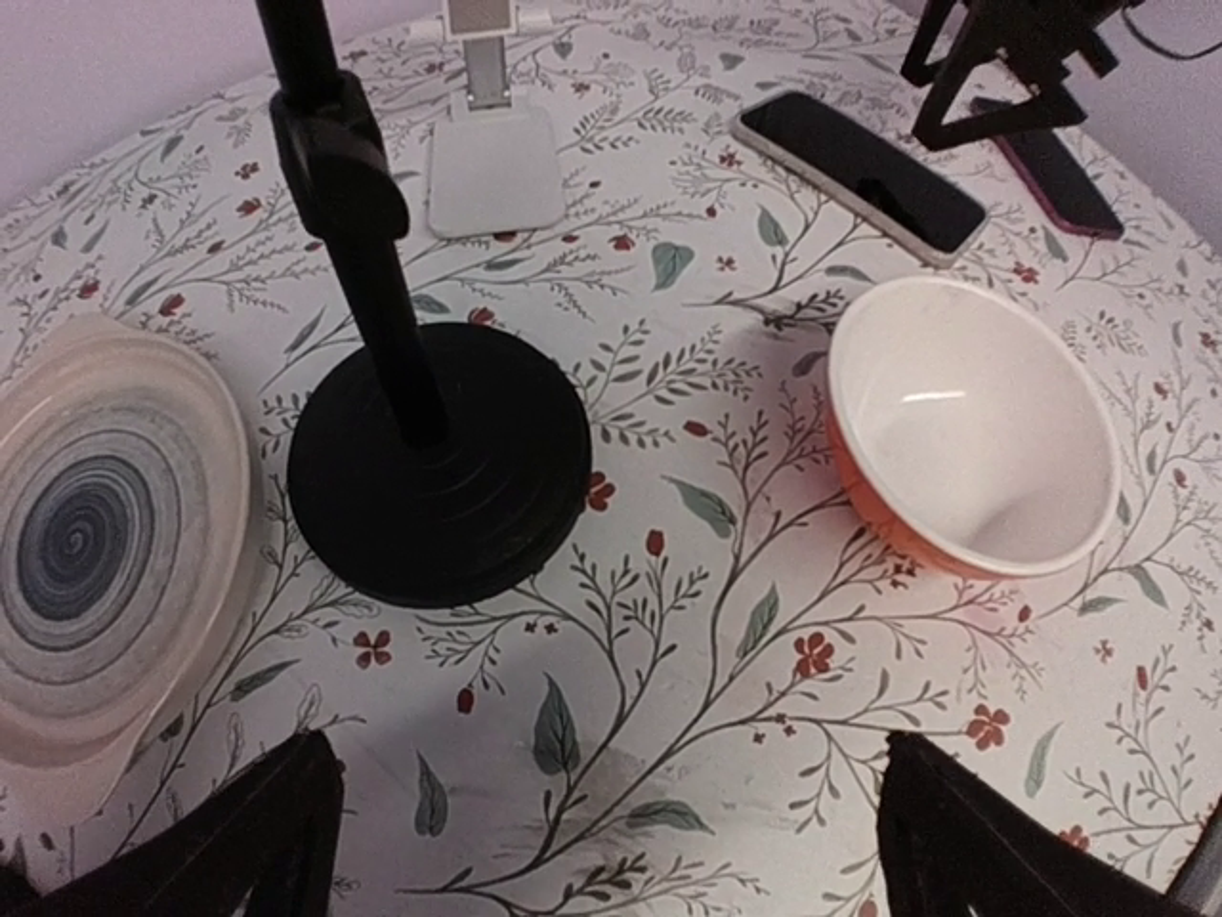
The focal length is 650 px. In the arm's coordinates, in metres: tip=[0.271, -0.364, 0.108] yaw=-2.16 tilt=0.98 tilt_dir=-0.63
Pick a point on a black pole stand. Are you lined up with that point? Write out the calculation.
Black pole stand: at (440, 457)
Spot straight below the gripper: (588, 789)
Error right in the picture ~ -0.052 m
Error up in the picture ~ 0.103 m
Picture right, in the arm's axes = (cos(yaw), sin(yaw)) = (cos(-2.16), sin(-2.16)) = (-0.556, -0.831)
Picture up, in the arm's axes = (-sin(yaw), cos(yaw)) = (0.831, -0.556)
Move = error right * picture right + error up * picture up = -0.052 * (-0.556, -0.831) + 0.103 * (0.831, -0.556) = (0.115, -0.014) m
Goal = tip + move = (0.271, -0.364) + (0.115, -0.014) = (0.386, -0.378) m
Distance to move = sqrt(0.115**2 + (-0.014)**2) = 0.116 m
Lined up (within 0.02 m)? 0.116 >= 0.02, so no
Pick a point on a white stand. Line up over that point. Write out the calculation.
White stand: at (493, 163)
Spot straight below the gripper: (588, 789)
Error right in the picture ~ -0.054 m
Error up in the picture ~ 0.286 m
Picture right, in the arm's axes = (cos(yaw), sin(yaw)) = (cos(-2.16), sin(-2.16)) = (-0.556, -0.831)
Picture up, in the arm's axes = (-sin(yaw), cos(yaw)) = (0.831, -0.556)
Move = error right * picture right + error up * picture up = -0.054 * (-0.556, -0.831) + 0.286 * (0.831, -0.556) = (0.268, -0.114) m
Goal = tip + move = (0.271, -0.364) + (0.268, -0.114) = (0.539, -0.478) m
Distance to move = sqrt(0.268**2 + (-0.114)**2) = 0.291 m
Lined up before the move (within 0.02 m)? 0.291 >= 0.02, so no
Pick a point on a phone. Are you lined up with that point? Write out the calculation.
Phone: at (821, 144)
Spot straight below the gripper: (588, 789)
Error right in the picture ~ 0.128 m
Error up in the picture ~ 0.319 m
Picture right, in the arm's axes = (cos(yaw), sin(yaw)) = (cos(-2.16), sin(-2.16)) = (-0.556, -0.831)
Picture up, in the arm's axes = (-sin(yaw), cos(yaw)) = (0.831, -0.556)
Move = error right * picture right + error up * picture up = 0.128 * (-0.556, -0.831) + 0.319 * (0.831, -0.556) = (0.194, -0.284) m
Goal = tip + move = (0.271, -0.364) + (0.194, -0.284) = (0.465, -0.648) m
Distance to move = sqrt(0.194**2 + (-0.284)**2) = 0.344 m
Lined up (within 0.02 m)? 0.344 >= 0.02, so no
